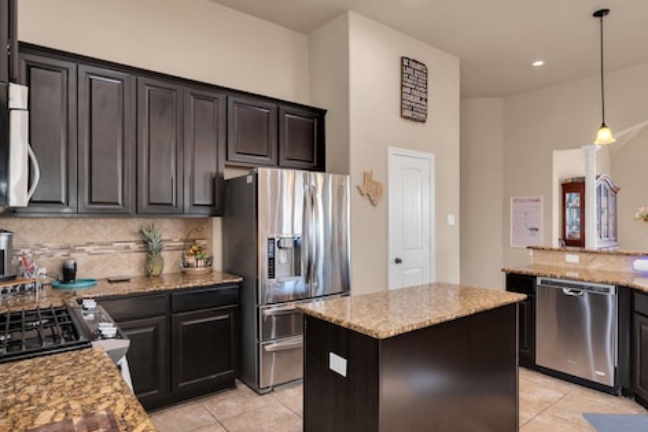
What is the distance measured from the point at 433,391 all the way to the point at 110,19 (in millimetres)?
3572

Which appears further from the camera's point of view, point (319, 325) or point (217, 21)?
point (217, 21)

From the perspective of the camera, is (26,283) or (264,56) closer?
(26,283)

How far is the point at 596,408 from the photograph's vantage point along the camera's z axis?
2.86m

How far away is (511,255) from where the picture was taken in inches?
238

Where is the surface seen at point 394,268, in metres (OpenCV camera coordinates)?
(0.73, 0.54, 4.15)

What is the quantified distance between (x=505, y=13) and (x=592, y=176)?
274 cm

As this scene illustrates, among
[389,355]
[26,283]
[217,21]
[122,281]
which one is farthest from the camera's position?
[217,21]

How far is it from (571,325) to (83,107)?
4.08 metres

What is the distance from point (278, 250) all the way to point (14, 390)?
2.22 metres

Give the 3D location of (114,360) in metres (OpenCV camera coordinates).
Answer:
(-0.84, 0.58, 1.72)

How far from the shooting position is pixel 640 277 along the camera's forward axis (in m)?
3.19

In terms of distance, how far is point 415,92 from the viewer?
4385mm

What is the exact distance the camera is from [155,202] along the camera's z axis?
3.28 metres

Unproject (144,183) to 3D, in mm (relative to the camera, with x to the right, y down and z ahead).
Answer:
(-1335, -243, 3229)

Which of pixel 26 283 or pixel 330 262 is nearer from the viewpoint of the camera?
pixel 26 283

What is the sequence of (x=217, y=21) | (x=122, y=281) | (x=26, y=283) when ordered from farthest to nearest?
(x=217, y=21)
(x=122, y=281)
(x=26, y=283)

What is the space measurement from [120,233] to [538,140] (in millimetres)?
5441

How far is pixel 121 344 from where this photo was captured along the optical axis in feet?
5.61

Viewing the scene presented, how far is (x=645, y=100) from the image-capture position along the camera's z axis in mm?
4714

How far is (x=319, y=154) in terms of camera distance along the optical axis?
4.17 m

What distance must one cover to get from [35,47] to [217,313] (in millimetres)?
2149

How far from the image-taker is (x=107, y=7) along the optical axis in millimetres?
3418
